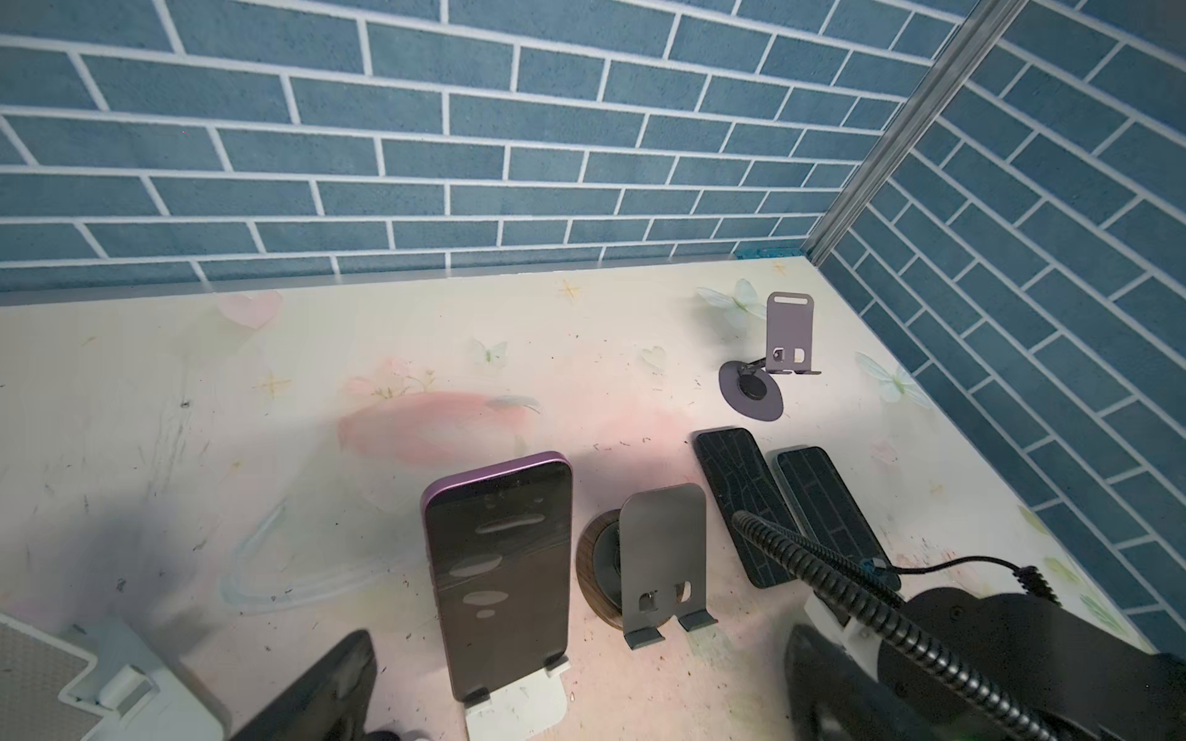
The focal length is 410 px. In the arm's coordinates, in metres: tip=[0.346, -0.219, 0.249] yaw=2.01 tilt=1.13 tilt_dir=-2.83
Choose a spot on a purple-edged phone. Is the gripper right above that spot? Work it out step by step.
Purple-edged phone: at (501, 564)
Where the gripper would land: (498, 695)
Gap right in the image ≈ -0.012 m
Gap up in the image ≈ 0.044 m
Image right, in the arm's axes = (cos(yaw), sin(yaw)) = (cos(2.01), sin(2.01)) = (-0.425, 0.905)
Image up, in the arm's axes = (-sin(yaw), cos(yaw)) = (-0.905, -0.425)
Move = gap right * image right + gap up * image up = -0.012 * (-0.425, 0.905) + 0.044 * (-0.905, -0.425) = (-0.035, -0.030) m
Goal = tip + move = (0.346, -0.219) + (-0.035, -0.030) = (0.311, -0.249) m
Distance to move = sqrt((-0.035)^2 + (-0.030)^2) = 0.046 m
Lined up (within 0.02 m)? 0.046 >= 0.02, so no
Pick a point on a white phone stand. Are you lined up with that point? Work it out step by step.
White phone stand: at (519, 706)
Where the gripper would land: (498, 695)
Gap right in the image ≈ 0.018 m
Gap up in the image ≈ -0.004 m
Image right, in the arm's axes = (cos(yaw), sin(yaw)) = (cos(2.01), sin(2.01)) = (-0.425, 0.905)
Image up, in the arm's axes = (-sin(yaw), cos(yaw)) = (-0.905, -0.425)
Move = gap right * image right + gap up * image up = 0.018 * (-0.425, 0.905) + (-0.004) * (-0.905, -0.425) = (-0.004, 0.018) m
Goal = tip + move = (0.346, -0.219) + (-0.004, 0.018) = (0.342, -0.201) m
Distance to move = sqrt((-0.004)^2 + 0.018^2) = 0.018 m
Lined up (within 0.02 m)? 0.018 < 0.02, so yes
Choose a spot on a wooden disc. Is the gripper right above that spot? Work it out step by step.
Wooden disc: at (591, 578)
Where the gripper would land: (498, 695)
Gap right in the image ≈ 0.068 m
Gap up in the image ≈ 0.074 m
Image right, in the arm's axes = (cos(yaw), sin(yaw)) = (cos(2.01), sin(2.01)) = (-0.425, 0.905)
Image up, in the arm's axes = (-sin(yaw), cos(yaw)) = (-0.905, -0.425)
Move = gap right * image right + gap up * image up = 0.068 * (-0.425, 0.905) + 0.074 * (-0.905, -0.425) = (-0.096, 0.030) m
Goal = tip + move = (0.346, -0.219) + (-0.096, 0.030) = (0.250, -0.189) m
Distance to move = sqrt((-0.096)^2 + 0.030^2) = 0.101 m
Lined up (within 0.02 m)? 0.101 >= 0.02, so no
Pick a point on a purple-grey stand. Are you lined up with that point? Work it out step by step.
Purple-grey stand: at (789, 334)
Where the gripper would land: (498, 695)
Gap right in the image ≈ 0.268 m
Gap up in the image ≈ 0.295 m
Image right, in the arm's axes = (cos(yaw), sin(yaw)) = (cos(2.01), sin(2.01)) = (-0.425, 0.905)
Image up, in the arm's axes = (-sin(yaw), cos(yaw)) = (-0.905, -0.425)
Move = gap right * image right + gap up * image up = 0.268 * (-0.425, 0.905) + 0.295 * (-0.905, -0.425) = (-0.381, 0.117) m
Goal = tip + move = (0.346, -0.219) + (-0.381, 0.117) = (-0.035, -0.102) m
Distance to move = sqrt((-0.381)^2 + 0.117^2) = 0.399 m
Lined up (within 0.02 m)? 0.399 >= 0.02, so no
